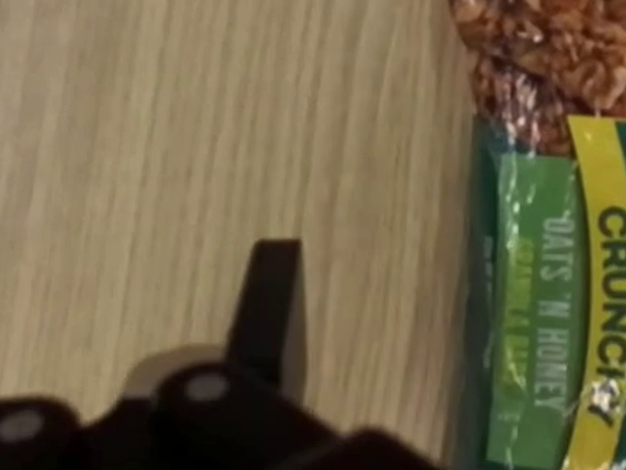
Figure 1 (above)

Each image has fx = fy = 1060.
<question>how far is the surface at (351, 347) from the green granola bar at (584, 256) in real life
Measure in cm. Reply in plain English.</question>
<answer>About 5.1 cm.</answer>
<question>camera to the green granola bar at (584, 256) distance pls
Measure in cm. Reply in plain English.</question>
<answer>Maybe 17.4 cm.</answer>
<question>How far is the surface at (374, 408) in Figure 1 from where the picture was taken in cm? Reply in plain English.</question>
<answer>It's roughly 20.4 cm from the lens.</answer>
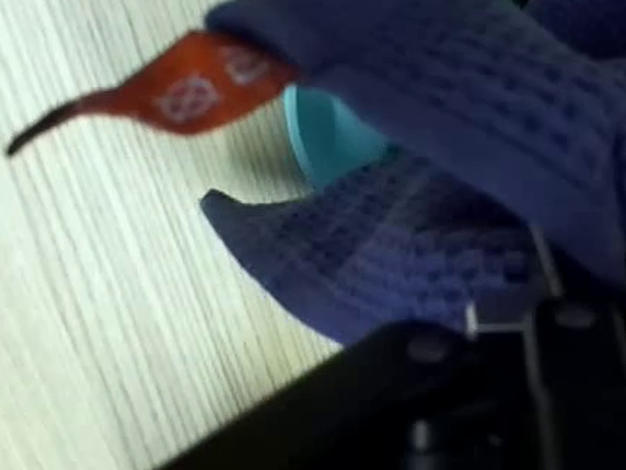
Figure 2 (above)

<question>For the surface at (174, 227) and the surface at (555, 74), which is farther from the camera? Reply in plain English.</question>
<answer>The surface at (174, 227) is deeper.</answer>
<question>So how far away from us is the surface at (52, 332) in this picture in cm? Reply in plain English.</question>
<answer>Close to 43.7 cm.</answer>
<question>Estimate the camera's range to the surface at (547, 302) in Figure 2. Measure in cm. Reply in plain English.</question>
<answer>That's 12.9 cm.</answer>
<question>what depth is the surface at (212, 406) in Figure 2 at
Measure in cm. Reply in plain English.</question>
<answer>Looks like 45.6 cm.</answer>
